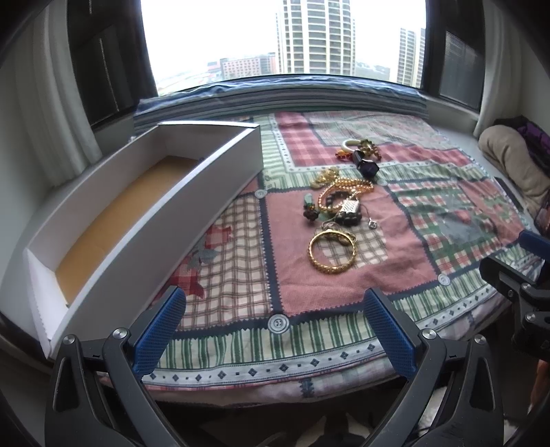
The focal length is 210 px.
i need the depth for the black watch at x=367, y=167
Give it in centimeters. 38.8
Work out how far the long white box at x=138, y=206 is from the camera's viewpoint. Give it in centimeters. 38.9
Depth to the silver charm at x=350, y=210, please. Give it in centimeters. 32.4
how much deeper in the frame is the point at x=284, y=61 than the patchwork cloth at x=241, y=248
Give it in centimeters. 37.5
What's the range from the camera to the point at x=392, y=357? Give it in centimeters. 6.9
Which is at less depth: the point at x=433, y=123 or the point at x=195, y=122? point at x=195, y=122
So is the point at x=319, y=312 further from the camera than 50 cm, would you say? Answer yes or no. no
